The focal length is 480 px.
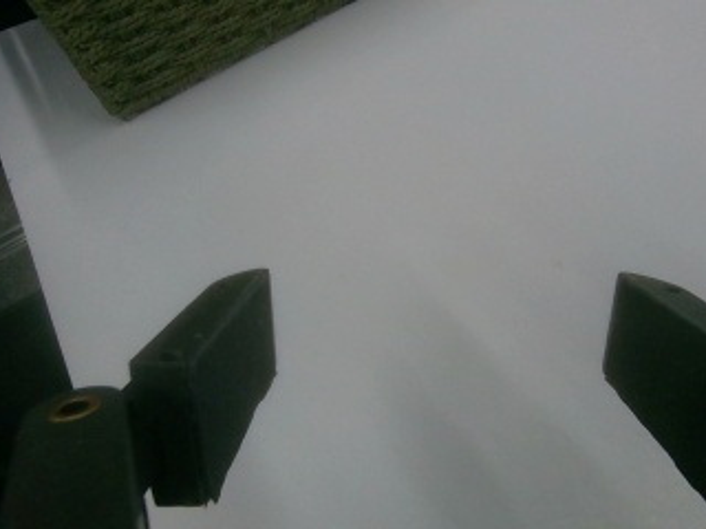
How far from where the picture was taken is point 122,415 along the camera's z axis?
6.5 cm

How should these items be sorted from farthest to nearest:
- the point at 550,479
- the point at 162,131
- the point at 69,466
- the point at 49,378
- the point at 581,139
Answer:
the point at 49,378
the point at 162,131
the point at 581,139
the point at 550,479
the point at 69,466

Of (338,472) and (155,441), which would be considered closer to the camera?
(155,441)

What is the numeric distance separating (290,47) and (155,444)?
0.319 meters

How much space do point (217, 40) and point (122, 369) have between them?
218 millimetres

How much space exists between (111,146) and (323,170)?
0.141m

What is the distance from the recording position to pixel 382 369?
0.621 ft

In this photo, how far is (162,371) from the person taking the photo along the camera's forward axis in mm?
68

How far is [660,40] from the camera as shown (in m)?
0.272

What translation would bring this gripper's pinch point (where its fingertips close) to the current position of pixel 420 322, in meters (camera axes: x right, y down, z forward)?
(0.009, 0.018, 0.086)

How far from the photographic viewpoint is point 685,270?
7.31 inches

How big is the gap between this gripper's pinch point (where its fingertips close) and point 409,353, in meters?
0.085

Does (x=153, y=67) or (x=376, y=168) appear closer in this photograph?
(x=376, y=168)

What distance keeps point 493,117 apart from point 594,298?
121 mm

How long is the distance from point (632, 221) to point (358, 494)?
16.2 centimetres

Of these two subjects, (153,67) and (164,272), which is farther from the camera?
(153,67)

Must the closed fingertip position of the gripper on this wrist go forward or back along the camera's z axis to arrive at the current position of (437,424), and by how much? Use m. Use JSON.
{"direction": "forward", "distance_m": 0.062}

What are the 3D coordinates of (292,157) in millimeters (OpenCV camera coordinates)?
(-33, -59, 270)

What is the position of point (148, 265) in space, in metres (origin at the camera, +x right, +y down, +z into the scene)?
(-0.100, 0.001, 0.246)

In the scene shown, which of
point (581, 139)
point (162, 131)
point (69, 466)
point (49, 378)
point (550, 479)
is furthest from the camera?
point (49, 378)

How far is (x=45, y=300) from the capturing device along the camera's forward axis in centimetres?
24.6

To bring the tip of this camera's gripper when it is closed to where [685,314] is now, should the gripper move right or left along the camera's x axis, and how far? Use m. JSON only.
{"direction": "right", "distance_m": 0.036}

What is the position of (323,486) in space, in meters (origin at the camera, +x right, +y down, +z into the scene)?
(-0.010, 0.078, 0.170)

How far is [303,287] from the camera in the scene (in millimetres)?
220

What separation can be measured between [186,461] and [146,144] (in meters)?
0.272

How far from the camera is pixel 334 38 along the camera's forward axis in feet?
1.095

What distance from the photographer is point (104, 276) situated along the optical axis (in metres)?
0.247
